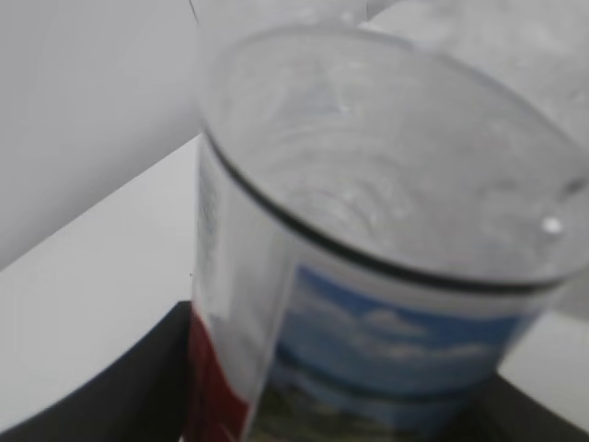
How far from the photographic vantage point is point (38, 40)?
37.9 cm

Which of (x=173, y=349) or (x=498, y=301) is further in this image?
(x=498, y=301)

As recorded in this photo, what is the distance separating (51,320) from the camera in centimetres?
31.1

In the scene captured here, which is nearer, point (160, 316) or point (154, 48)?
point (160, 316)

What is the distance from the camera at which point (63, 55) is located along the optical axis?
0.397 metres

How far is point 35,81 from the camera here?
0.385 metres

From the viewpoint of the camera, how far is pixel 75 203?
433 millimetres

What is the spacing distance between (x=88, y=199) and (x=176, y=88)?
0.485 feet

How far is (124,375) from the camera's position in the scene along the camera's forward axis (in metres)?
0.082

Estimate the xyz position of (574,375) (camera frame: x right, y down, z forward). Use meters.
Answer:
(0.118, 0.071, 0.193)

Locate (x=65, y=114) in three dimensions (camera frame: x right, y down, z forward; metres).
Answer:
(-0.205, -0.082, 0.410)

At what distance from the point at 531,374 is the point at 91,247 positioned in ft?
1.063

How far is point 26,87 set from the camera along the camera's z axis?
380 millimetres

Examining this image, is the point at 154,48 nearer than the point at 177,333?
No

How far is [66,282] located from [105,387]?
11.81 inches

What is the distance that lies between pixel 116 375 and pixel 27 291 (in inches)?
12.44

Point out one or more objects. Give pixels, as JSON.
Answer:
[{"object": "bottle", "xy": [368, 277]}]

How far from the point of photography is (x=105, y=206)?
1.396 feet
